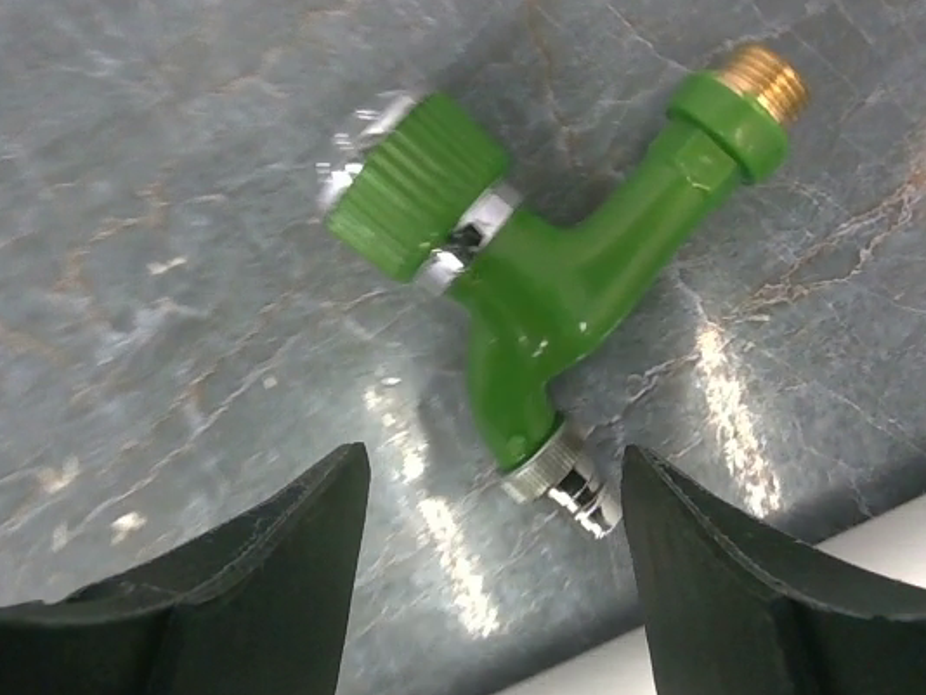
In a mirrored copy of this image, which would be further left, the green silver-capped faucet or the threaded fitting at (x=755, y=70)?
the threaded fitting

Would pushing the threaded fitting away from the green silver-capped faucet send it rightward in this image?
yes

